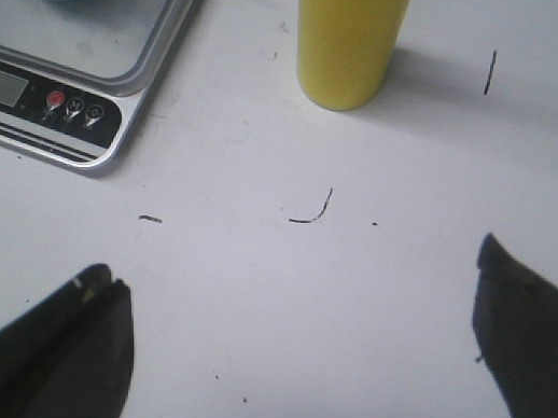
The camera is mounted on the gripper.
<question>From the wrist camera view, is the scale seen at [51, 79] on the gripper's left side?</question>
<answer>yes</answer>
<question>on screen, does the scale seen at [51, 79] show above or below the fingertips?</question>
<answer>The scale seen at [51, 79] appears above the fingertips in the frame.</answer>
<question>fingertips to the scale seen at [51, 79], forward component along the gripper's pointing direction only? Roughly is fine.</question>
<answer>In the pointing direction, the distance still to close between the jaws and the scale seen at [51, 79] is 10 inches.</answer>
